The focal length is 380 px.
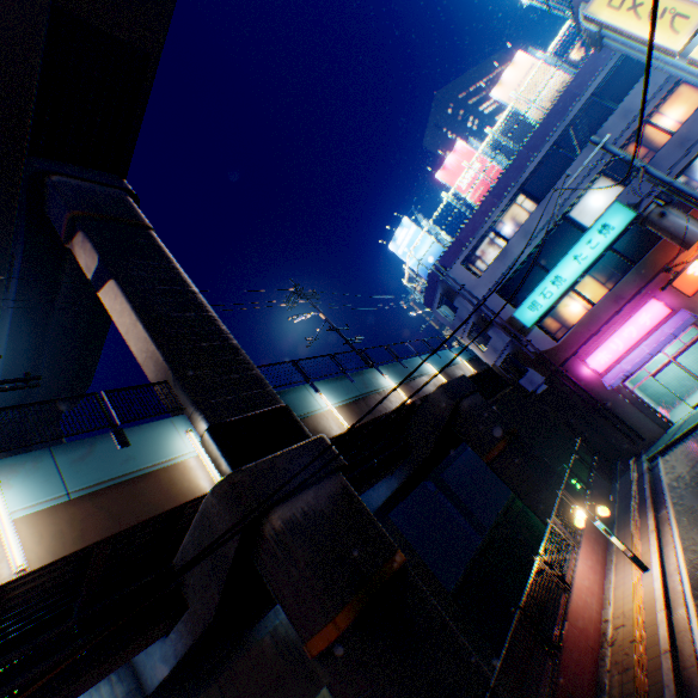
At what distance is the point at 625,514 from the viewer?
49.6 ft

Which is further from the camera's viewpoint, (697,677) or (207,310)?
(207,310)

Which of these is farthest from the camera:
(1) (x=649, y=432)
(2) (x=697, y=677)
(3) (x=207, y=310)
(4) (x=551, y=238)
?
(4) (x=551, y=238)

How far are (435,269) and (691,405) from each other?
15815 mm

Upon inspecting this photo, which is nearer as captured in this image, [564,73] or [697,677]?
[697,677]

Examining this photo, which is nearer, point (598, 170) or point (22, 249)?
point (22, 249)

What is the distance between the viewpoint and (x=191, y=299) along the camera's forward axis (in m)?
15.0

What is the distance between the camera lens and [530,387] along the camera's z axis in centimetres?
2418

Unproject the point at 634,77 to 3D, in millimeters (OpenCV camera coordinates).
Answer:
(14706, -14013, 18807)

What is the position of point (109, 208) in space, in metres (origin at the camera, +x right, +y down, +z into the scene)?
(-10.25, -6.08, 16.71)

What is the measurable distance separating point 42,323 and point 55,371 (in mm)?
3161

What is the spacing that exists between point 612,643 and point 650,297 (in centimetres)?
1657

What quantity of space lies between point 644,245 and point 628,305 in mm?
3223

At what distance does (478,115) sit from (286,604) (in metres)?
81.2

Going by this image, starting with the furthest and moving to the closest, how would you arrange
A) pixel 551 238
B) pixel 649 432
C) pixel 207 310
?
1. pixel 551 238
2. pixel 649 432
3. pixel 207 310

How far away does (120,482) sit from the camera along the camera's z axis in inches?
367

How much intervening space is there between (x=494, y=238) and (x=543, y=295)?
15.9 feet

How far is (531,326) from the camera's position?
22271 millimetres

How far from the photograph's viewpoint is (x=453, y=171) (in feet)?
85.1

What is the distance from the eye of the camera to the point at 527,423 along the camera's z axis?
4897cm

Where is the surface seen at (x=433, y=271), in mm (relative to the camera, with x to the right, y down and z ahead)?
(5711, -5204, 25281)

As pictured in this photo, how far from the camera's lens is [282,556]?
373 inches

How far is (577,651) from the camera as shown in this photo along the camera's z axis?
952 cm
